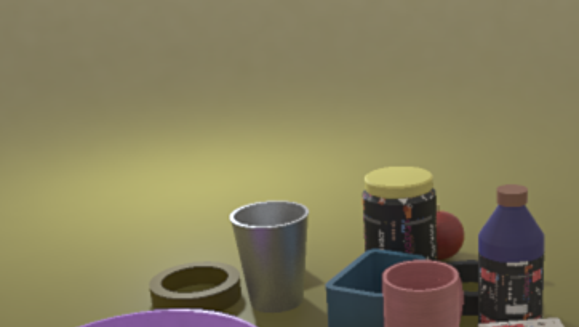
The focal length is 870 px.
Input: Is it the bottle at (511, 260) or point (555, 257) that's closer to the camera?
Output: The bottle at (511, 260)
Input: Is it point (528, 263) or point (117, 294) that's closer to the camera?
Output: Point (528, 263)
Input: Is it the cup at (272, 252) or point (98, 201) that's closer to the camera?
Output: The cup at (272, 252)
Input: Is it point (117, 302) or point (487, 254) that's closer to the camera?
Output: Point (487, 254)
Input: How far off is the jar at (400, 212) from whoever took this picture?
Output: 943 mm
Input: Say the depth of point (471, 322).
Output: 898 mm
Input: In the actual world, the bottle at (511, 260) is how far from the jar at (400, 212)?
Output: 164 mm
